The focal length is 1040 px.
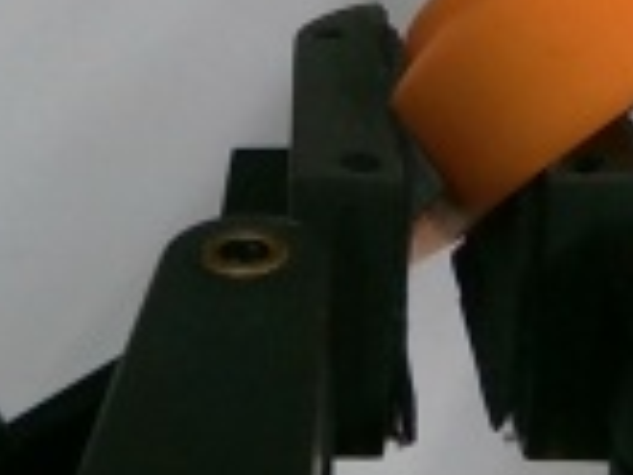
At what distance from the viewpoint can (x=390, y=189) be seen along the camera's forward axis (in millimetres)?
85

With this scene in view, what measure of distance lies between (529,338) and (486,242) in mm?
13

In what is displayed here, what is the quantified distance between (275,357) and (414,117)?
1.29 inches

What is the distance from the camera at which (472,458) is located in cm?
29.1

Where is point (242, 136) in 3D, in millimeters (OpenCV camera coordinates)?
(-22, -31, 313)

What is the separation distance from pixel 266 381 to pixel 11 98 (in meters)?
0.255

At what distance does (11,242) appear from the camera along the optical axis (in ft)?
0.942

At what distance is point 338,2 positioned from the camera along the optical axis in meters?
0.340

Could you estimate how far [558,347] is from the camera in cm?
8.9

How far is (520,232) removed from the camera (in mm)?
91

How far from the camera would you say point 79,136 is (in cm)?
30.3

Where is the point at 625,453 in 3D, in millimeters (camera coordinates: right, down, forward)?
(26, 18, 88)

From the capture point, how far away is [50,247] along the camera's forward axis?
28.9 cm

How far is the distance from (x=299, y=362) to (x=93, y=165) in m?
0.242

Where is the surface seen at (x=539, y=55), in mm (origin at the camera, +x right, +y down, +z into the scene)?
(19, -15, 86)

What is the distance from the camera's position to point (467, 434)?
29.3cm
